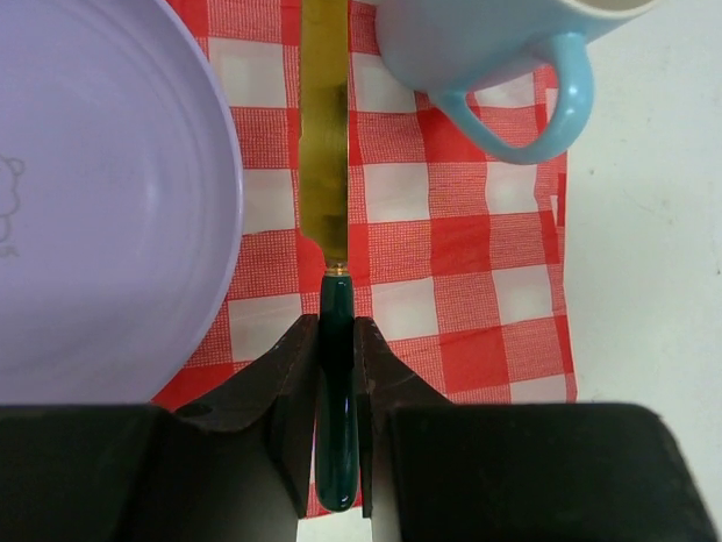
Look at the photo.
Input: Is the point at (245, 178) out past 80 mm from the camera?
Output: Yep
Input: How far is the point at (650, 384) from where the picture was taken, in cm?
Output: 28.2 cm
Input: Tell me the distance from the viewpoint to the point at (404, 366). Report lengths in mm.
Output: 98 mm
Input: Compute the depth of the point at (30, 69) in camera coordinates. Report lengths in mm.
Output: 169 mm
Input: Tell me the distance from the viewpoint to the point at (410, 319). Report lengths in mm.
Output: 217 mm
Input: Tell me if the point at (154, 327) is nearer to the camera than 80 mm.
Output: Nope
